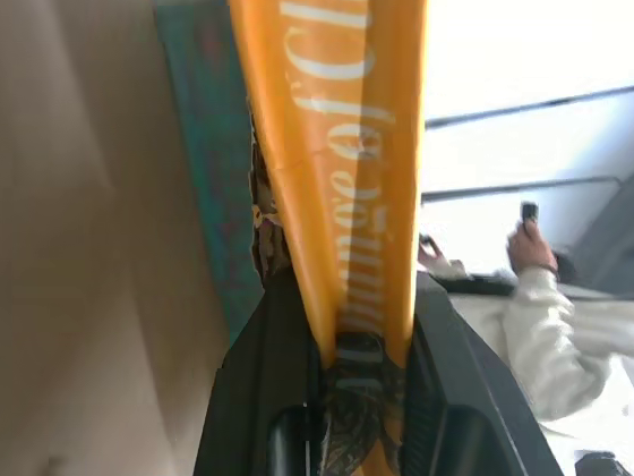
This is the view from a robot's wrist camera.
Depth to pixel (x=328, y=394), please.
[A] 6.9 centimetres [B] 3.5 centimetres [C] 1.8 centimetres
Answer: A
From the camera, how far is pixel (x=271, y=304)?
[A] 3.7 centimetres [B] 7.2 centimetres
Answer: B
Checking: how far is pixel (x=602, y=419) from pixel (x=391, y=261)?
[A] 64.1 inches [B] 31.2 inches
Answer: B
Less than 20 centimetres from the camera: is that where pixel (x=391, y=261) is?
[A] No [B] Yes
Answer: B
